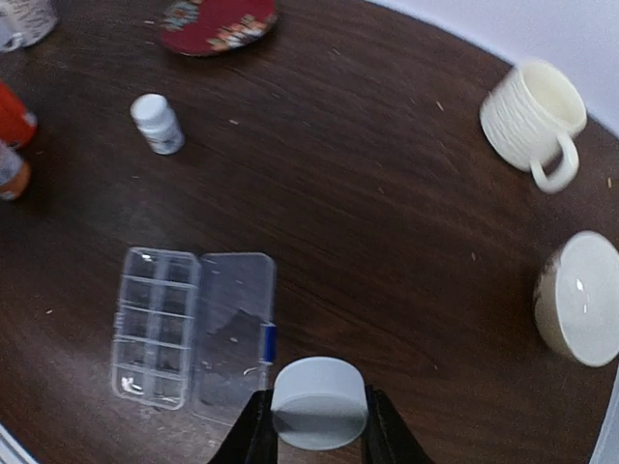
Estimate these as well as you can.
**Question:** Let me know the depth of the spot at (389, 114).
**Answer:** 33 centimeters

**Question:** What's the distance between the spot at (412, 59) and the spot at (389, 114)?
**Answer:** 11 centimeters

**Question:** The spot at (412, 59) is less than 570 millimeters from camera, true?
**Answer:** Yes

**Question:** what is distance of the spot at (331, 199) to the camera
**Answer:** 29 centimeters

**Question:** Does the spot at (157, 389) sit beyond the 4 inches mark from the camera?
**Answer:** Yes

